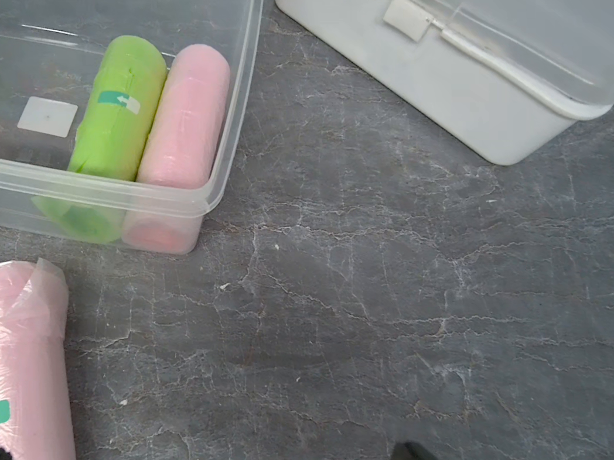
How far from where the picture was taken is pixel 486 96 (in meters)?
0.339

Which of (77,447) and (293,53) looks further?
(293,53)

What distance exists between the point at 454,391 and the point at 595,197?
0.206 metres

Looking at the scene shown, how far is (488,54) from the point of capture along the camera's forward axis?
320 mm

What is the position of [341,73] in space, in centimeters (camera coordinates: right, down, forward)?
(2.4, -12.9, 38.1)

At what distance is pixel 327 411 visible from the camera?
25.3 cm

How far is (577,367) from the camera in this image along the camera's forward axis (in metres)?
0.319

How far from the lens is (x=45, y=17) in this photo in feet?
1.017

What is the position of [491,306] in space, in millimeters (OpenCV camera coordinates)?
(122, 52, 320)

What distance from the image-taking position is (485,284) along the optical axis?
1.072ft

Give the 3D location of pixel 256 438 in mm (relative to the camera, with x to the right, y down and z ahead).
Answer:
(-32, 118, 232)

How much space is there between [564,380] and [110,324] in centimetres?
30.3

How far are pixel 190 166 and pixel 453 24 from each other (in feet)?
0.675

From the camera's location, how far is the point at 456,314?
1.016ft

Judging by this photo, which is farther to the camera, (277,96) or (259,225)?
(277,96)

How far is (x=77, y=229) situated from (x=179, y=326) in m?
0.090

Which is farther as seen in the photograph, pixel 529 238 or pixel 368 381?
pixel 529 238

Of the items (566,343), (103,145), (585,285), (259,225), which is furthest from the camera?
(585,285)

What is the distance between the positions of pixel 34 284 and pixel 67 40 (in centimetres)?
23.7

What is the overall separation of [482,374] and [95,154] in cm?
28.6

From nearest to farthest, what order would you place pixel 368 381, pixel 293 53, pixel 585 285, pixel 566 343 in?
pixel 368 381 → pixel 566 343 → pixel 585 285 → pixel 293 53

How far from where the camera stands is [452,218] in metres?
0.344

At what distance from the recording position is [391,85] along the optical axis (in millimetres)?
379
